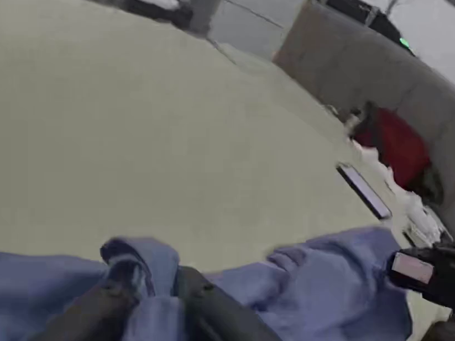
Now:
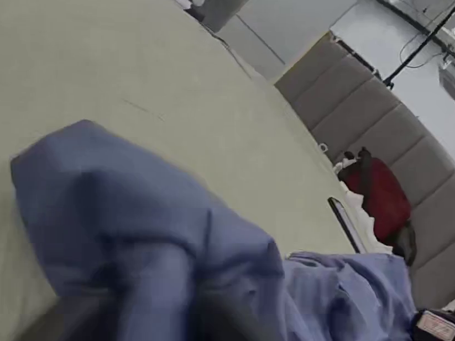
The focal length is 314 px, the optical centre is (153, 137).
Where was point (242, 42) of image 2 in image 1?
[234, 24]
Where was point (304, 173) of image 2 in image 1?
[311, 147]
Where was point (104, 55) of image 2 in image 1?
[78, 123]
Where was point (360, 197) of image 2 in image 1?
[374, 151]
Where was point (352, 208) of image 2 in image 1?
[367, 165]
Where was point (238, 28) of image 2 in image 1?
[229, 10]
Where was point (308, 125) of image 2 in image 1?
[313, 92]
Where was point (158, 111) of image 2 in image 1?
[132, 156]
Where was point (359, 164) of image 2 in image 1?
[367, 118]
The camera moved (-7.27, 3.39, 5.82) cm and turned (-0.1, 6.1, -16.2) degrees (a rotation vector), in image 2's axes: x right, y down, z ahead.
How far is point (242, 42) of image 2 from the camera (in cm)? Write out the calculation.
Same point in image 1: (234, 24)
Lens distortion: too large to triangulate
Estimated depth ≈ 324.2 cm
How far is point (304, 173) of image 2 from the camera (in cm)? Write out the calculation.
Same point in image 1: (311, 147)
Lens distortion: too large to triangulate
Estimated depth ≈ 60.0 cm
